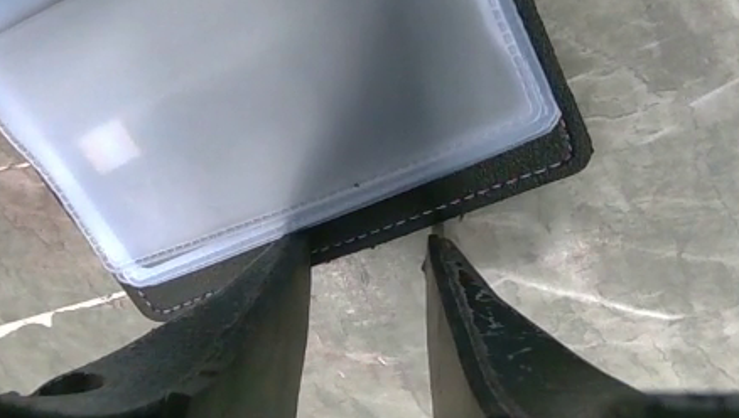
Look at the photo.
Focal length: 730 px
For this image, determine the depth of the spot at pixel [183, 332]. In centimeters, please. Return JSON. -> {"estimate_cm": 9.4}
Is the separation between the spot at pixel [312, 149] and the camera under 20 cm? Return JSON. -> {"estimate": true}
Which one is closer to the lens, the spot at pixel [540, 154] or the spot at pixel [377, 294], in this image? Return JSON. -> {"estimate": "spot at pixel [540, 154]"}
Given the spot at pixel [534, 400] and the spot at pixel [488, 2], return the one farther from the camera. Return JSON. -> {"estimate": "spot at pixel [488, 2]"}
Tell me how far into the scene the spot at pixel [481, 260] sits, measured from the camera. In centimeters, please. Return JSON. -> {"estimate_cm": 15.2}
